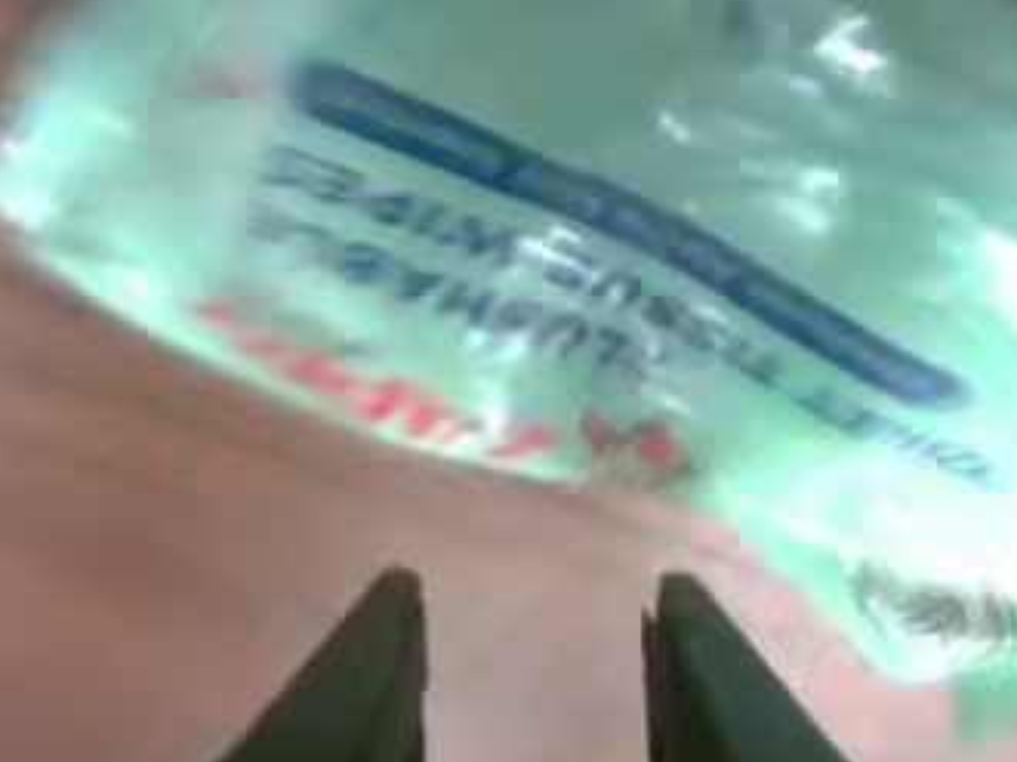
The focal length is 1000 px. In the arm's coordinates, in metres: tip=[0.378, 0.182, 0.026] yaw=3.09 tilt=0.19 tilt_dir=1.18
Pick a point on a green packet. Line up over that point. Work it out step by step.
Green packet: at (537, 131)
Where the gripper would land: (547, 434)
Gap right in the image ≈ -0.001 m
Gap up in the image ≈ 0.041 m
Image right, in the arm's axes = (cos(yaw), sin(yaw)) = (cos(3.09), sin(3.09)) = (-0.999, 0.052)
Image up, in the arm's axes = (-sin(yaw), cos(yaw)) = (-0.052, -0.999)
Move = gap right · image right + gap up · image up = -0.001 · (-0.999, 0.052) + 0.041 · (-0.052, -0.999) = (-0.001, -0.041) m
Goal = tip + move = (0.378, 0.182) + (-0.001, -0.041) = (0.377, 0.141) m
Distance to move = √((-0.001)² + (-0.041)²) = 0.041 m
Lined up before the move (within 0.02 m)? 0.041 ≥ 0.02, so no
